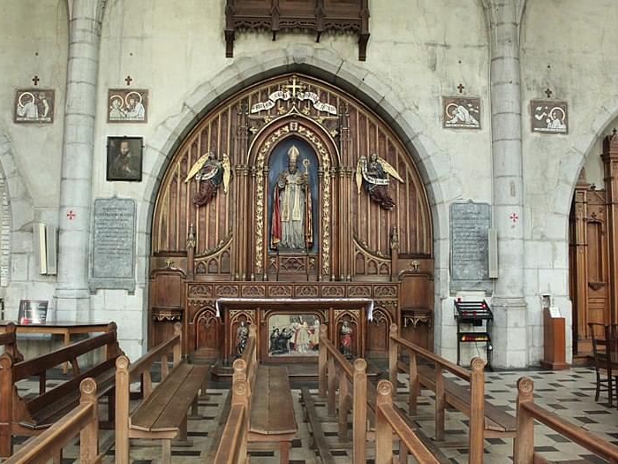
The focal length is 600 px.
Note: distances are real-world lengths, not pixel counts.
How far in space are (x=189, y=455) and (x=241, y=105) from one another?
610 cm

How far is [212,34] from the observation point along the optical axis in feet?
30.0

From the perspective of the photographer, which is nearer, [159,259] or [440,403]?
[440,403]

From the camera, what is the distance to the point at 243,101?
951cm

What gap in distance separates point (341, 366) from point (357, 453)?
106 centimetres

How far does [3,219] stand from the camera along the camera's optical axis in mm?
9279

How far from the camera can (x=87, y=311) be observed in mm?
8464

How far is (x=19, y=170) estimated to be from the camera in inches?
339

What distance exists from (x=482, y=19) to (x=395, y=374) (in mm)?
5851

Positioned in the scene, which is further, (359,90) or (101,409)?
(359,90)

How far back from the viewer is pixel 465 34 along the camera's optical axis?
9406 mm

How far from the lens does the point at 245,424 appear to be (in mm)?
3018

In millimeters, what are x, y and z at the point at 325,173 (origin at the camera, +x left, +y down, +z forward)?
(-257, -923, 9534)

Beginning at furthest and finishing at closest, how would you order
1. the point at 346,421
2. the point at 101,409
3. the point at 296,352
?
1. the point at 296,352
2. the point at 101,409
3. the point at 346,421

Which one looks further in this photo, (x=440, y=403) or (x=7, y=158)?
(x=7, y=158)

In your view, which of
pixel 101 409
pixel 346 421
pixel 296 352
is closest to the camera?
pixel 346 421

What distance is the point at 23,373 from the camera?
4123 millimetres

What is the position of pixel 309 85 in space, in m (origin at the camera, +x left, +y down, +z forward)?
(-0.01, -2.34, 9.60)

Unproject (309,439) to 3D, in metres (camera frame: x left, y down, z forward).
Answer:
(0.00, 1.77, 5.13)

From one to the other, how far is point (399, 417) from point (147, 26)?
7844 mm

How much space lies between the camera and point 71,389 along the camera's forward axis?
4917mm

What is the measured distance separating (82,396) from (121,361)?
1.98 ft

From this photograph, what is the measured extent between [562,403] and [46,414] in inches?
205
